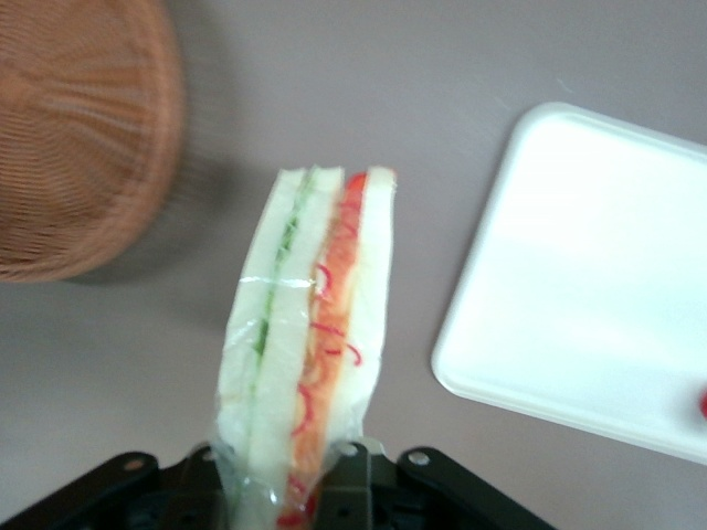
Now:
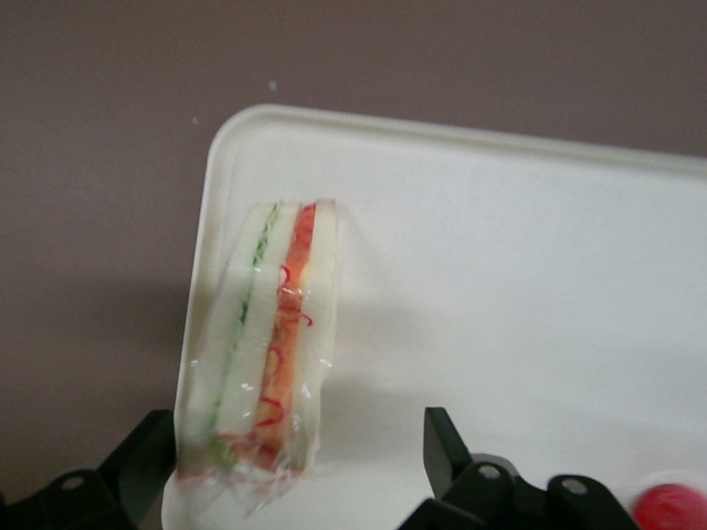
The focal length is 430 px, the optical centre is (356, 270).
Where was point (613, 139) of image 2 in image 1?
out of view
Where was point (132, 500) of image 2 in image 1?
on the gripper
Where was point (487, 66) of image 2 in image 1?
out of view
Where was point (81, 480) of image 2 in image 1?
on the gripper
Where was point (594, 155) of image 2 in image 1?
out of view
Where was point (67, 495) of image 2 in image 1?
on the gripper
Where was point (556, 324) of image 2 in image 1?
out of view
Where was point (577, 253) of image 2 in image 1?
out of view
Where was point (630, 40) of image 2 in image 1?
out of view
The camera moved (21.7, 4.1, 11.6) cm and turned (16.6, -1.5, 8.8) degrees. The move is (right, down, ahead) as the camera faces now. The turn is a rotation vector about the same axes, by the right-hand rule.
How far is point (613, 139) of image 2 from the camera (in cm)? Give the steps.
Same point in image 1: out of view, so can't triangulate
Depth by eye ≈ 24.4 cm
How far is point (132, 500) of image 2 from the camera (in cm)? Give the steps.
Same point in image 1: it moves with the camera, so can't triangulate
Depth by eye ≈ 11.5 cm
